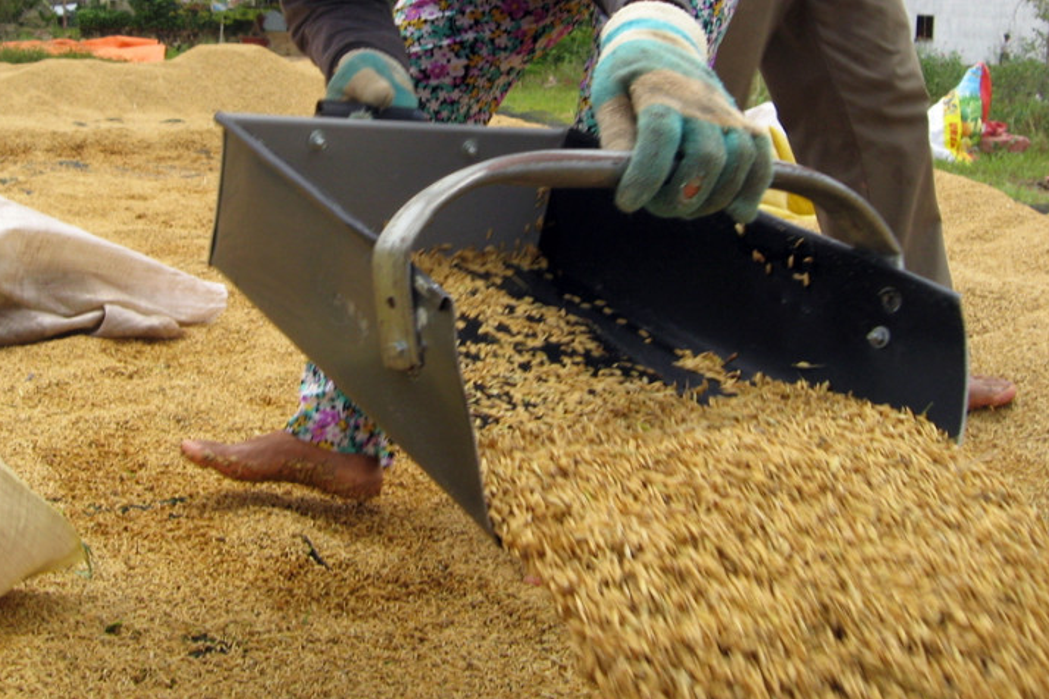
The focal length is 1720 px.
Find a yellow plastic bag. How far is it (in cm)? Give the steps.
Position in the image: (782, 154)
Endpoints: (763, 103), (799, 226)
Size in the image = sqrt((799 - 763)**2 + (226 - 103)**2) = 128 px
Real size ~ 21.7 cm
Distance from the camera = focal length * real size / size in the image = 1720 * 21.7 / 128 = 291.6 cm
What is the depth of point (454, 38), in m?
1.99
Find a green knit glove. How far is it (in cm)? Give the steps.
Position in the image: (673, 119)
Endpoints: (617, 11), (735, 219)
Size in the image = sqrt((735 - 617)**2 + (219 - 11)**2) = 239 px
Real size ~ 20.7 cm
Distance from the camera = focal length * real size / size in the image = 1720 * 20.7 / 239 = 149.0 cm
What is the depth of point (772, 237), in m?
1.69
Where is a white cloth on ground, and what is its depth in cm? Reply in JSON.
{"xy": [35, 281], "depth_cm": 243.7}
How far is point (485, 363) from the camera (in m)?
1.69
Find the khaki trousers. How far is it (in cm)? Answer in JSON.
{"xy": [833, 52], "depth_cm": 218.3}
